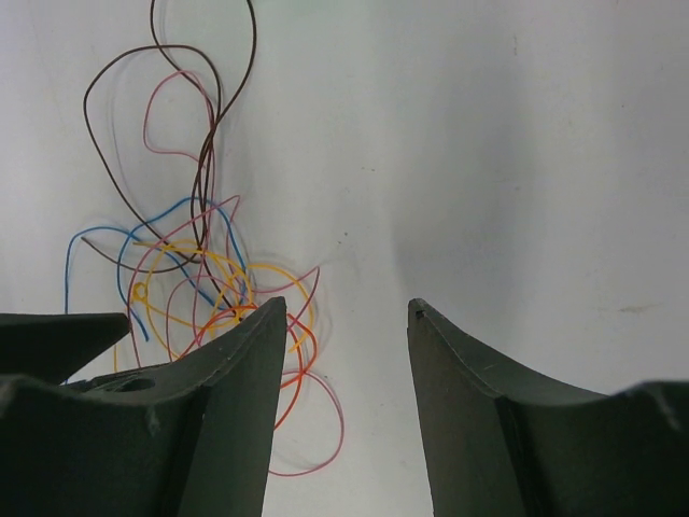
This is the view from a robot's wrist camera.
Question: What's the as-the-crow-flies distance from pixel <207, 57> to pixel <591, 21> in mm? Return JSON.
Answer: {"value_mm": 221}

Question: Camera distance of pixel <587, 293> in mm? Return JSON.
Answer: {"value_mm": 185}

Question: distance from camera to pixel <312, 479> in mm? Return JSON.
Answer: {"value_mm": 268}

Question: How far apart, point to point, are pixel <23, 417> and pixel <312, 479> in mm? Return JSON.
Answer: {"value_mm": 266}

